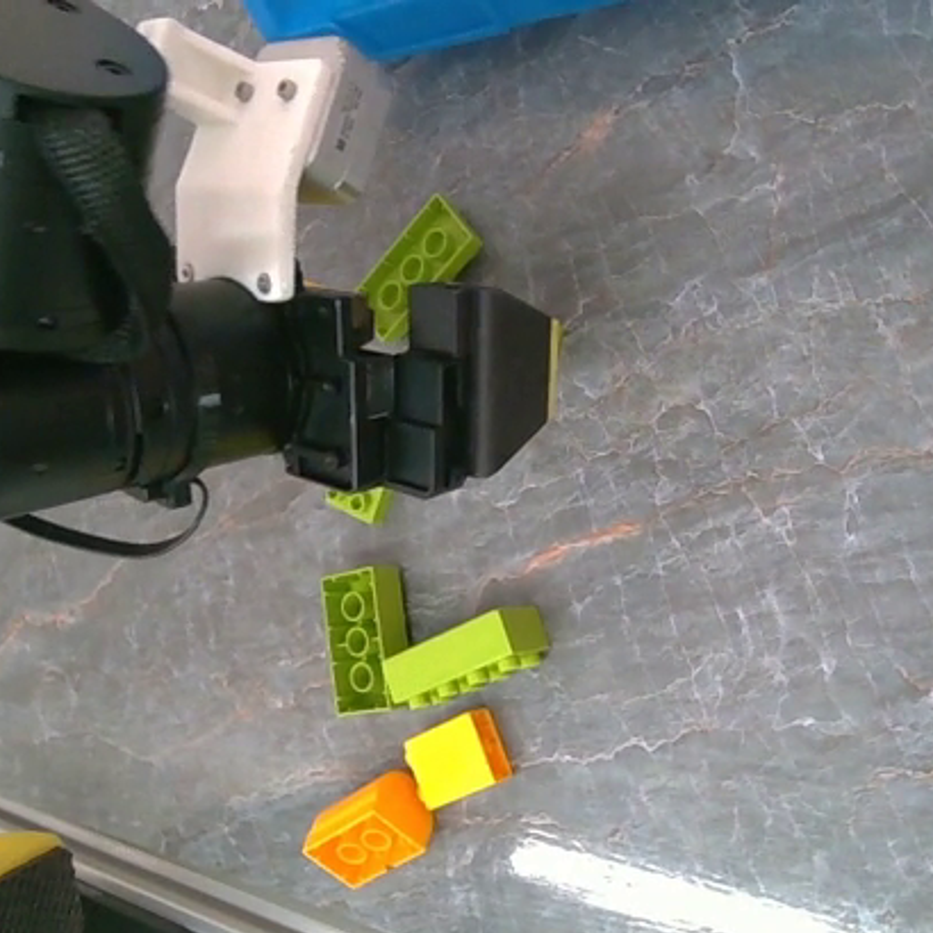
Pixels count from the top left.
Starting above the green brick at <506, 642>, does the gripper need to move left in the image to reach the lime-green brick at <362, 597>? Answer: yes
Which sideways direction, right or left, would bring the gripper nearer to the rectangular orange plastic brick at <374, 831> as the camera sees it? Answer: left
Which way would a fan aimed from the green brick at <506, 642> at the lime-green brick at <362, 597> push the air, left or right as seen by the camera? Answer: left
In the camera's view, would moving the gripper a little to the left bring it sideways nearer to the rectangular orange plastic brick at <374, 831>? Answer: yes
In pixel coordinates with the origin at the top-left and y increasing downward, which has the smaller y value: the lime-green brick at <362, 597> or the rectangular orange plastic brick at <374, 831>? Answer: the lime-green brick
